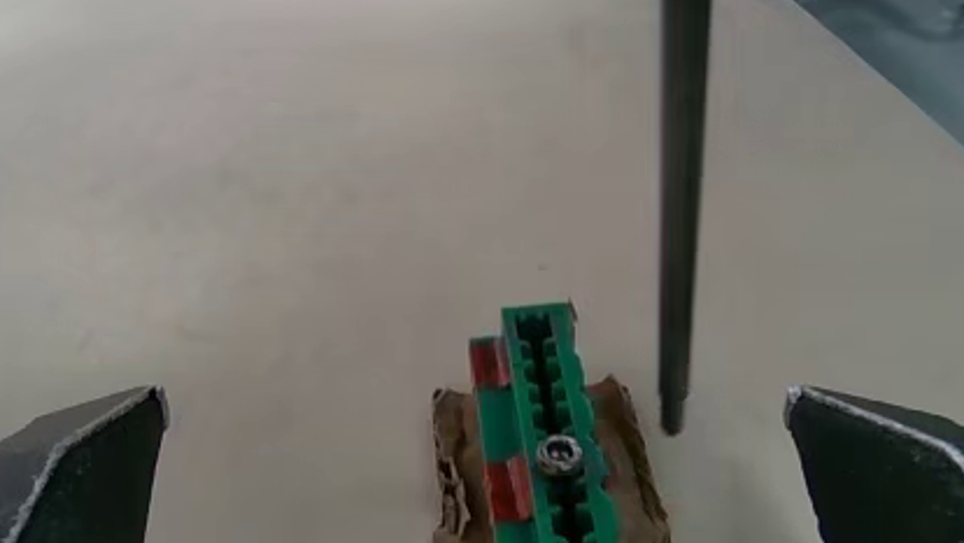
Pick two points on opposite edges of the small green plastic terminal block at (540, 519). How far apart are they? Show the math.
Actual size ≈ 1.3 cm
Opposite edges: (495, 530), (610, 504)
Size in pixels = sqrt((610 - 495)^2 + (530 - 504)^2) = 118 px
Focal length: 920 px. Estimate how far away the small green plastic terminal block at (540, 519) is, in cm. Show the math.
Depth = focal length * actual size / size in pixels = 920 * 1.3 / 118 = 10.1 cm
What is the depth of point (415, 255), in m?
0.148
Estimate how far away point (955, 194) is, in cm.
15.0
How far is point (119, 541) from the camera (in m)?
0.090
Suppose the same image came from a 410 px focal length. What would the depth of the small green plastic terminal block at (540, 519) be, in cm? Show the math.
Depth = focal length * actual size / size in pixels = 410 * 1.3 / 118 = 4.5 cm
